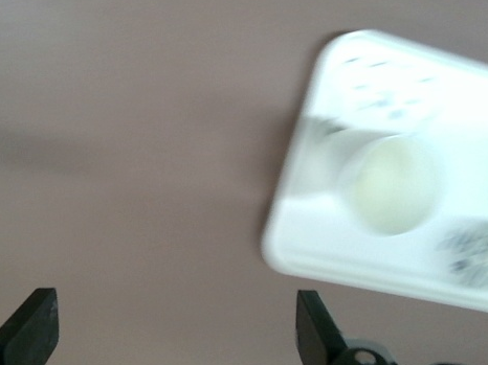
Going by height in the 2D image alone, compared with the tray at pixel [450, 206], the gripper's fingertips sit lower.
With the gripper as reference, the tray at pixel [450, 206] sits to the right.
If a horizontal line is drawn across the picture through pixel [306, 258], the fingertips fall below it.
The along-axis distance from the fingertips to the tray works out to 0.220 metres.
